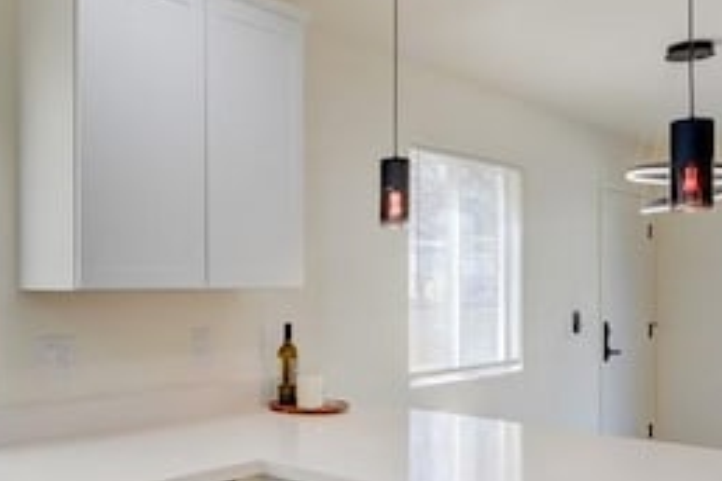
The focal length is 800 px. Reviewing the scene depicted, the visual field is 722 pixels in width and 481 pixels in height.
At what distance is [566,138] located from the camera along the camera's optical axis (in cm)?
529

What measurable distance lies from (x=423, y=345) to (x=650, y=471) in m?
1.99

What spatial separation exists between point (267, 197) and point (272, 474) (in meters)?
0.93

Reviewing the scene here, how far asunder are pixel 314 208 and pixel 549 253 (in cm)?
220

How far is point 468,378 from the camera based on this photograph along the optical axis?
4.27 meters

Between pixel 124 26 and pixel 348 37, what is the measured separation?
146cm

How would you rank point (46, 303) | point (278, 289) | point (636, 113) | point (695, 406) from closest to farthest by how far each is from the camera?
point (46, 303) < point (278, 289) < point (636, 113) < point (695, 406)

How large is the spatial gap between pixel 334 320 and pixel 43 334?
1.40m

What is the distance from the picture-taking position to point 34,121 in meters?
2.18

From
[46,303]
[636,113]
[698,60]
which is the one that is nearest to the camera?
[46,303]

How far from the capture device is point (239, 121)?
252cm

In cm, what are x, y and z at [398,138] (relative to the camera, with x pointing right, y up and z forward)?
(15, 47, 380)

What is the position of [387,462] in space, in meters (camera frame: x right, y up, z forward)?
(0.05, -0.58, 2.11)

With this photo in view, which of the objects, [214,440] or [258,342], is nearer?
[214,440]

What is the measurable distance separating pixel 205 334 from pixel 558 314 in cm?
290

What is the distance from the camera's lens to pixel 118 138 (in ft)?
7.08

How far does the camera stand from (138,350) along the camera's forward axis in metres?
2.56

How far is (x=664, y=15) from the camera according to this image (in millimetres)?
3437

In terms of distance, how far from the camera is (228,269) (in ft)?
8.14

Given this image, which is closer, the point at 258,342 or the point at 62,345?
the point at 62,345

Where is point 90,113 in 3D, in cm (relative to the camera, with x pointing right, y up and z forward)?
(-74, 35, 209)

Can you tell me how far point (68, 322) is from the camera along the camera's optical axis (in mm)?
2353

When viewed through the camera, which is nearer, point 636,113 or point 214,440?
point 214,440
